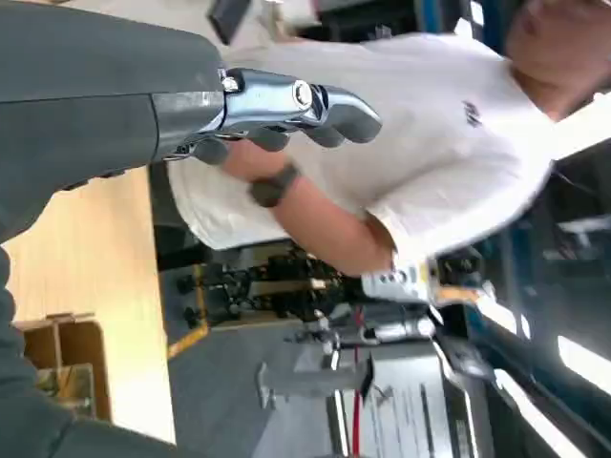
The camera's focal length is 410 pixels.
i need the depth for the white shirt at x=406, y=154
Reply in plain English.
That's 66 cm.
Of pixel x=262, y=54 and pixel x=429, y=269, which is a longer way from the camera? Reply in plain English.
It's pixel x=429, y=269.
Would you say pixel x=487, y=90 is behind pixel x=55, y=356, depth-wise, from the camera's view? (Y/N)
Y.
